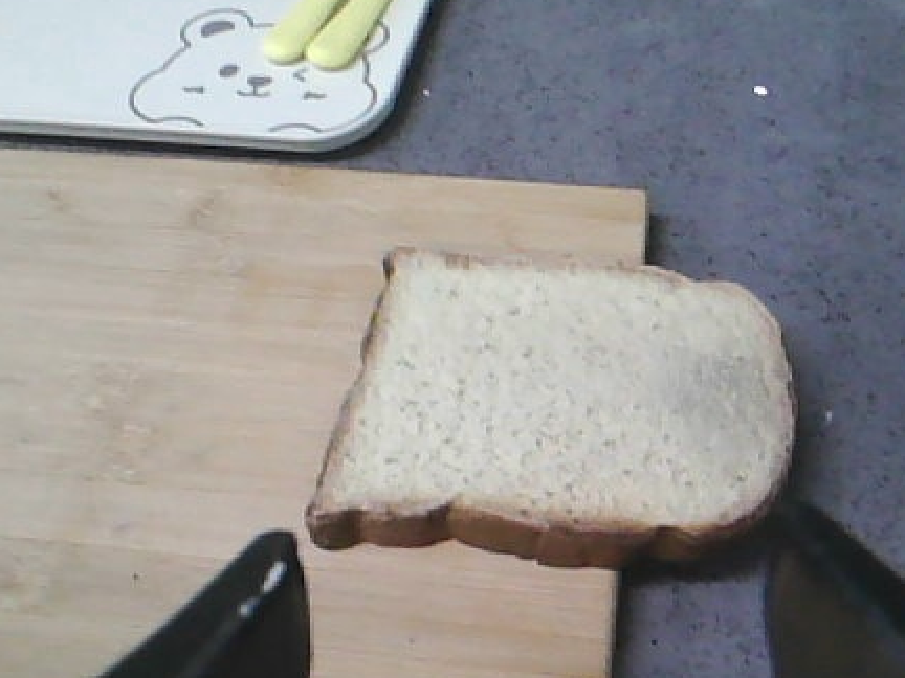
**Question:** What side-to-side motion aligns the claw with the bread, in metres? Return JSON. Count right as positive.
**Answer:** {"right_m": 0.008}

**Question:** how far do the fingers have to go forward to get to the bread
Give it in metres. Return JSON.
**Answer:** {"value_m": 0.183}

